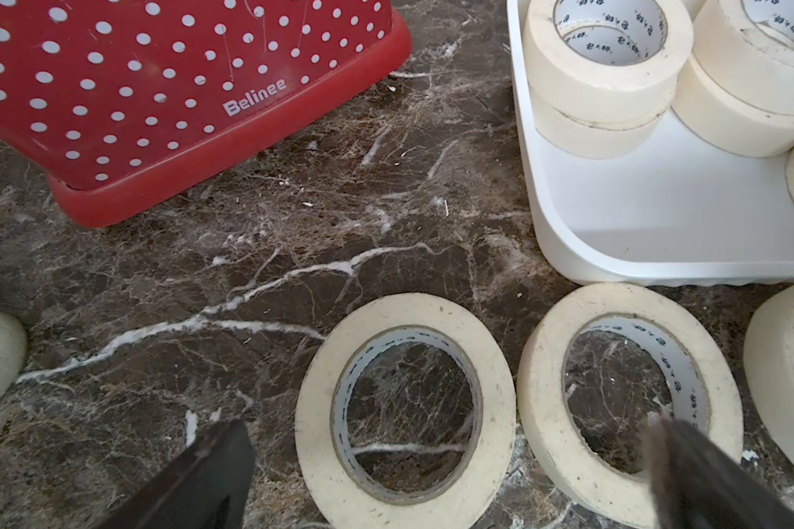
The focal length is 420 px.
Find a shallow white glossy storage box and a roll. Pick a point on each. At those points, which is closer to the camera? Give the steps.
Shallow white glossy storage box: at (681, 212), depth: about 31.9 cm
Roll: at (394, 522), depth: about 20.0 cm
Depths: 20.0 < 31.9
Closer to the camera: roll
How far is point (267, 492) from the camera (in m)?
0.234
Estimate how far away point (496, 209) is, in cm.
31.7
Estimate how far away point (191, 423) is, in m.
0.248
